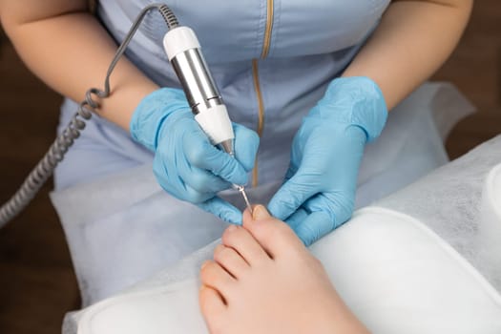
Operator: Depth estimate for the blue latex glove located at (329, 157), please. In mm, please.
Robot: 946
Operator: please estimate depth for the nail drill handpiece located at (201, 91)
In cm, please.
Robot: 85.6
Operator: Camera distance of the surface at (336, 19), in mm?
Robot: 963
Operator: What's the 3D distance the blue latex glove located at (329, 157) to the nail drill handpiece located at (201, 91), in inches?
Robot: 6.4
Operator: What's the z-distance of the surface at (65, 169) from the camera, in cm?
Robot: 113.1
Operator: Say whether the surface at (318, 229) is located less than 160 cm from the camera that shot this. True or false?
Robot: true
